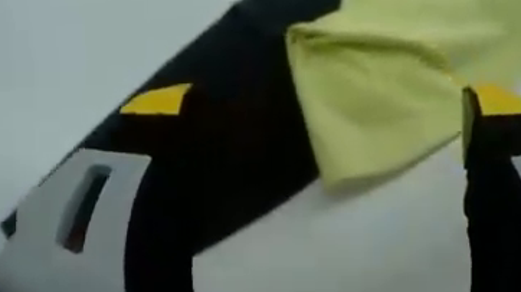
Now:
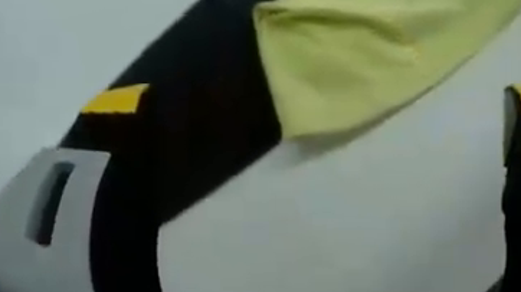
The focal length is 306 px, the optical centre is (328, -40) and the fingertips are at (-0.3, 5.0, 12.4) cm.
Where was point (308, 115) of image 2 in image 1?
[349, 155]
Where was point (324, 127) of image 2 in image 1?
[366, 169]
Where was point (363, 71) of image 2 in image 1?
[407, 104]
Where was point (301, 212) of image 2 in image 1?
[334, 255]
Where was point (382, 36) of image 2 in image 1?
[426, 64]
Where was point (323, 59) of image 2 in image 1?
[364, 91]
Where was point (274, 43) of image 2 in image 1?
[310, 71]
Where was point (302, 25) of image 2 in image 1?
[341, 51]
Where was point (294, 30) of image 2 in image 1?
[332, 57]
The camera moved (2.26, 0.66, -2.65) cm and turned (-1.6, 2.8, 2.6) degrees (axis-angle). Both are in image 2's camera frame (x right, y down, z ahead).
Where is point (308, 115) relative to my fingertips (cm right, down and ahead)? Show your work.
Same point in image 1: (349, 155)
Lens distortion: too large to triangulate
Depth ≈ 17.8 cm
Right of the camera ≈ -1.3 cm
Down from the camera ≈ 10.0 cm
From the fingertips = (right, down, depth) - fingertips = (-1.3, 10.0, 17.8) - (-0.3, 5.0, 12.4) = (-1.0, 5.0, 5.4) cm
Would closing now pinch that exact spot? no
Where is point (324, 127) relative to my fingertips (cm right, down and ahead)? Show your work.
Same point in image 1: (366, 169)
Lens distortion: too large to triangulate
Depth ≈ 17.6 cm
Right of the camera ≈ -0.2 cm
Down from the camera ≈ 10.8 cm
From the fingertips = (right, down, depth) - fingertips = (-0.2, 10.8, 17.6) - (-0.3, 5.0, 12.4) = (0.1, 5.8, 5.2) cm
Would closing now pinch that exact spot? no
